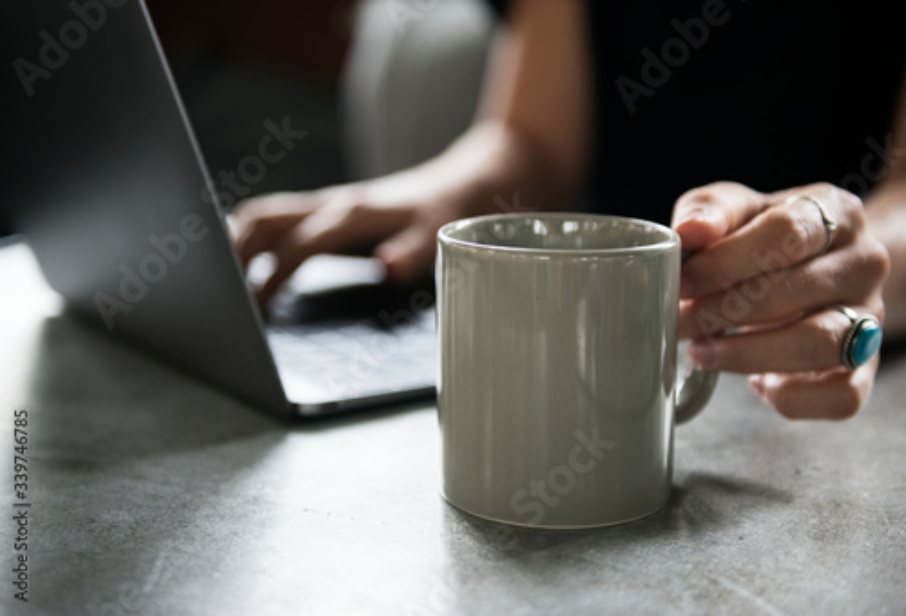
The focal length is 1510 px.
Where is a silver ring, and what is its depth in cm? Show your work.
Pixel: (859, 337)
Edges: (857, 366), (859, 316)
Span in pixels = √((859 − 857)² + (366 − 316)²) = 50 px
Real span ≈ 1.9 cm
Depth = focal length × real span ÷ span in pixels = 1510 × 1.9 ÷ 50 = 57.4 cm
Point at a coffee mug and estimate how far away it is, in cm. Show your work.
Pixel: (560, 366)
Edges: (553, 214), (568, 526)
Span in pixels = √((568 − 553)² + (526 − 214)²) = 312 px
Real span ≈ 10.2 cm
Depth = focal length × real span ÷ span in pixels = 1510 × 10.2 ÷ 312 = 49.4 cm
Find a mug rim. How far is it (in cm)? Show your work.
Pixel: (557, 216)
Edges: (437, 232), (678, 236)
Span in pixels = √((678 − 437)² + (236 − 232)²) = 241 px
Real span ≈ 8.3 cm
Depth = focal length × real span ÷ span in pixels = 1510 × 8.3 ÷ 241 = 52.0 cm
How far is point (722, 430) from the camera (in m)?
0.596
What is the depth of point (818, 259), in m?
0.581
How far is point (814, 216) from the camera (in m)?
0.572
